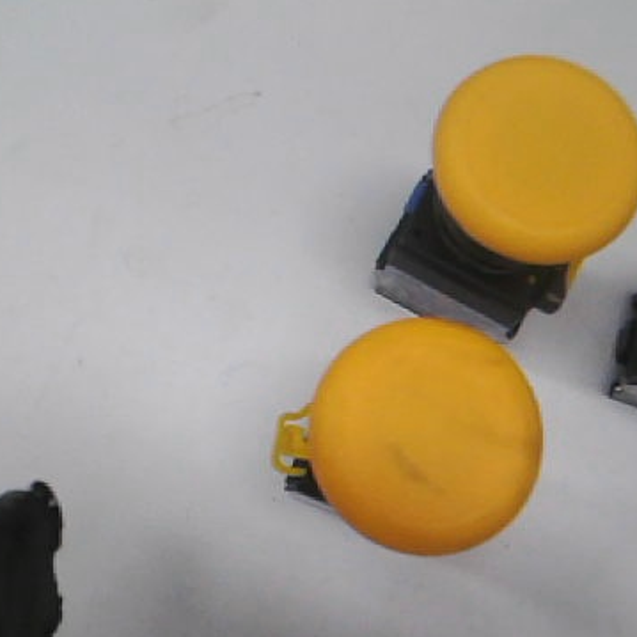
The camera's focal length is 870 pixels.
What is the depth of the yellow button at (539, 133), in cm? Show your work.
Real span: about 3.8 cm
Edges: (539, 57), (539, 263)
Span in pixels = 263 - 57 = 206 px
Distance = focal length * real span / span in pixels = 870 * 3.8 / 206 = 16.0 cm
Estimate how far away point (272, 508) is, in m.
0.205
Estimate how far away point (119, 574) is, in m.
0.197
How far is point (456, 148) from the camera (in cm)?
15.0
